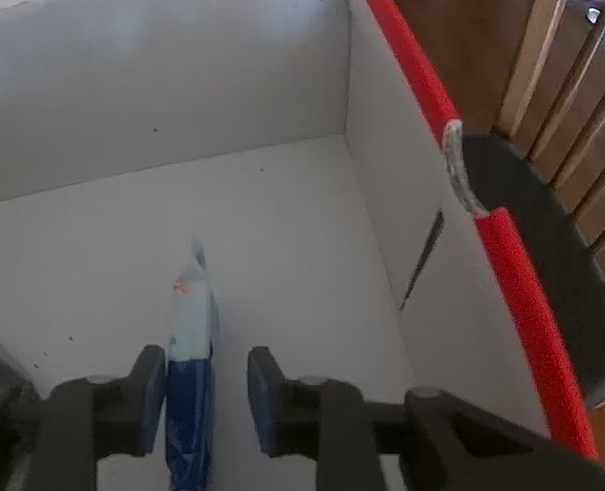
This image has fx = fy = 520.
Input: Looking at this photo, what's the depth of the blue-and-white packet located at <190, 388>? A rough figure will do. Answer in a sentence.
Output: The range from the camera to the blue-and-white packet located at <190, 388> is 5 inches.
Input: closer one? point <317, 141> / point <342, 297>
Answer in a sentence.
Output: Between point <317, 141> and point <342, 297>, the lens is nearest to point <342, 297>.
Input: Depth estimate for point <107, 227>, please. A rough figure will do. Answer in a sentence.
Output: The estimated depth of point <107, 227> from the camera is 9 inches.
